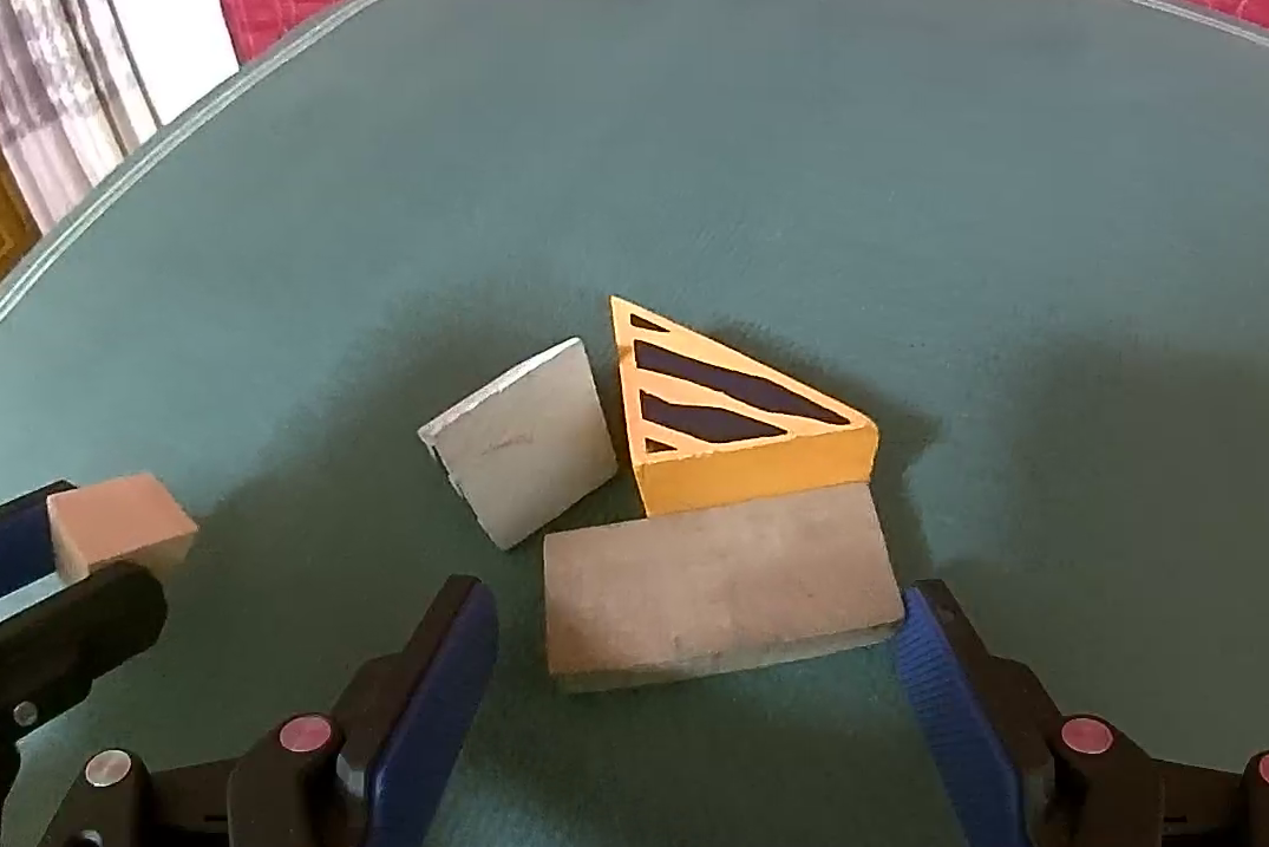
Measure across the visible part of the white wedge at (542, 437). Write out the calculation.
Physical size ~ 3.0 cm
Opposite edges: (458, 493), (600, 399)
Size in pixels = sqrt((600 - 458)**2 + (493 - 399)**2) = 170 px
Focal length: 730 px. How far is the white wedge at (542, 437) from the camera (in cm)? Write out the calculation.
Depth = focal length * physical size / size in pixels = 730 * 3.0 / 170 = 12.9 cm
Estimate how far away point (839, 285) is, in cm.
18.2
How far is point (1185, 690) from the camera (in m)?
0.106
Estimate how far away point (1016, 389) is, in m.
0.156
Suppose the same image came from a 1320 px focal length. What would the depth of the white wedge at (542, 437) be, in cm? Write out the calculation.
Depth = focal length * physical size / size in pixels = 1320 * 3.0 / 170 = 23.3 cm
